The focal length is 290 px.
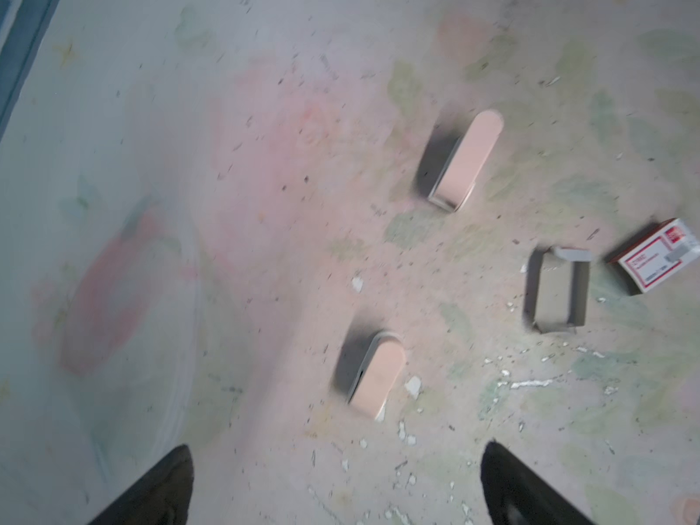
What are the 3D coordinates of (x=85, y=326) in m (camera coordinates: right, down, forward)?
(-0.259, 0.058, 0.271)

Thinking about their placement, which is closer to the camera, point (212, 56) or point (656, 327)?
point (656, 327)

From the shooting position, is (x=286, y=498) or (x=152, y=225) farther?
(x=152, y=225)

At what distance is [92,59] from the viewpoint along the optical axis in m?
0.299

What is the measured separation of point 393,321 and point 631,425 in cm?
20.1

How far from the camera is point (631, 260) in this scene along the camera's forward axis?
23.9cm

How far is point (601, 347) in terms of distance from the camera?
0.802ft

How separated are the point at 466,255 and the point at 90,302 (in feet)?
1.167

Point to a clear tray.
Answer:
[560,293]

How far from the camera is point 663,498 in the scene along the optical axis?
0.230 metres

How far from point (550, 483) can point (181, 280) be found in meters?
0.358

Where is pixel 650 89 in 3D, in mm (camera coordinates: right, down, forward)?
(244, -131, 265)

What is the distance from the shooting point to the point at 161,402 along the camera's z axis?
259 mm

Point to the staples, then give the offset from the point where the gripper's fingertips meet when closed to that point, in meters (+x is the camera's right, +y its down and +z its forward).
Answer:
[571, 254], offset (0.187, -0.063, 0.163)

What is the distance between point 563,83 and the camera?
269mm

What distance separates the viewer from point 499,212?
0.854 ft

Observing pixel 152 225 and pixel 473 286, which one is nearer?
pixel 473 286

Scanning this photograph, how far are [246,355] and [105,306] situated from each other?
0.488ft

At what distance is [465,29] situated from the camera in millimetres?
279
